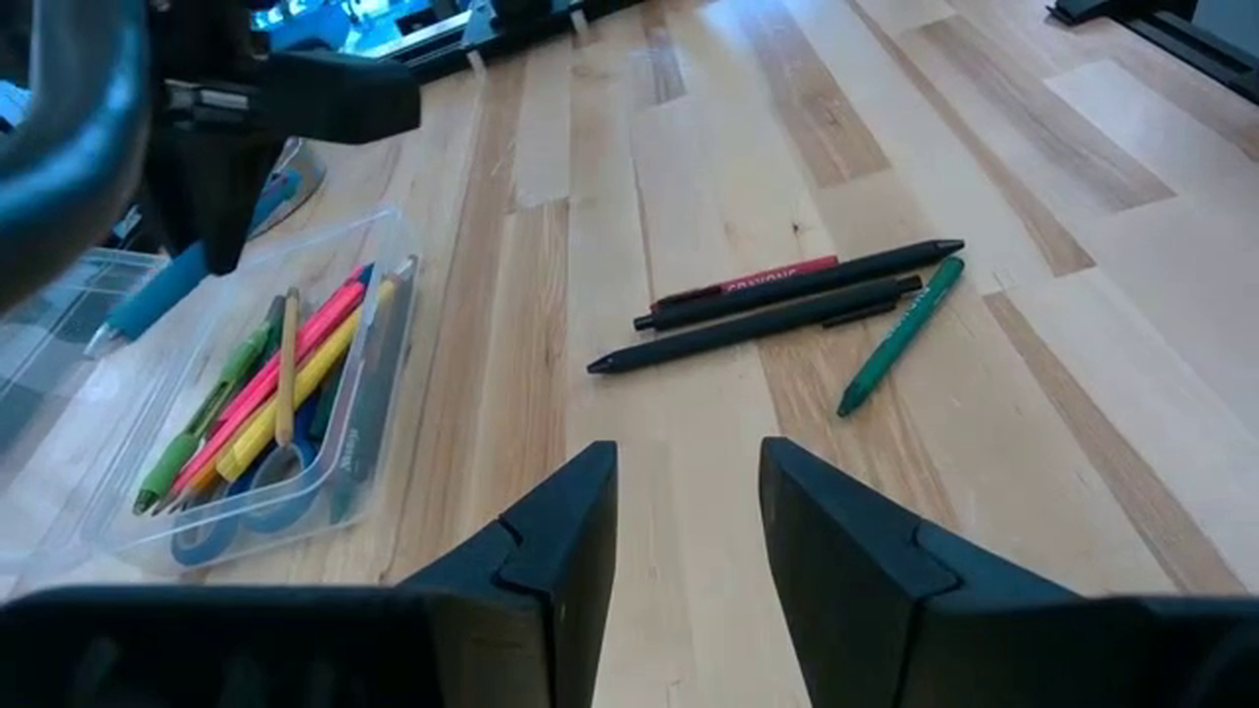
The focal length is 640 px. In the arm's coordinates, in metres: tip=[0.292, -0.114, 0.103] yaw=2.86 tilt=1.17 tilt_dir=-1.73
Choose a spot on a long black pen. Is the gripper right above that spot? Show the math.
Long black pen: at (758, 327)
Where the gripper would land: (773, 690)
Offset right in the image ≈ 0.017 m (measured in the arm's xy plane; from this camera angle, the point appears left of the landing spot)
Offset up in the image ≈ 0.140 m
Image right, in the arm's axes = (cos(yaw), sin(yaw)) = (cos(2.86), sin(2.86)) = (-0.961, 0.278)
Image up, in the arm's axes = (-sin(yaw), cos(yaw)) = (-0.278, -0.961)
Move = offset right × image right + offset up × image up = 0.017 × (-0.961, 0.278) + 0.140 × (-0.278, -0.961) = (-0.055, -0.130) m
New position = tip + move = (0.292, -0.114) + (-0.055, -0.130) = (0.237, -0.244) m
Distance to move = √((-0.055)² + (-0.130)²) = 0.141 m
Lined up (within 0.02 m)? 0.141 ≥ 0.02, so no
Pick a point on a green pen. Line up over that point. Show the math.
Green pen: at (899, 337)
Where the gripper would land: (773, 690)
Offset right in the image ≈ 0.068 m
Offset up in the image ≈ 0.118 m
Image right, in the arm's axes = (cos(yaw), sin(yaw)) = (cos(2.86), sin(2.86)) = (-0.961, 0.278)
Image up, in the arm's axes = (-sin(yaw), cos(yaw)) = (-0.278, -0.961)
Move = offset right × image right + offset up × image up = 0.068 × (-0.961, 0.278) + 0.118 × (-0.278, -0.961) = (-0.098, -0.094) m
New position = tip + move = (0.292, -0.114) + (-0.098, -0.094) = (0.194, -0.208) m
Distance to move = √((-0.098)² + (-0.094)²) = 0.136 m
Lined up to begin with (within 0.02 m)? 0.136 ≥ 0.02, so no
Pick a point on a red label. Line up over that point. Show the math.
Red label: at (783, 274)
Where the gripper would land: (773, 690)
Offset right in the image ≈ 0.032 m
Offset up in the image ≈ 0.169 m
Image right, in the arm's axes = (cos(yaw), sin(yaw)) = (cos(2.86), sin(2.86)) = (-0.961, 0.278)
Image up, in the arm's axes = (-sin(yaw), cos(yaw)) = (-0.278, -0.961)
Move = offset right × image right + offset up × image up = 0.032 × (-0.961, 0.278) + 0.169 × (-0.278, -0.961) = (-0.078, -0.154) m
New position = tip + move = (0.292, -0.114) + (-0.078, -0.154) = (0.214, -0.268) m
Distance to move = √((-0.078)² + (-0.154)²) = 0.173 m
Lined up to begin with (within 0.02 m)? 0.173 ≥ 0.02, so no
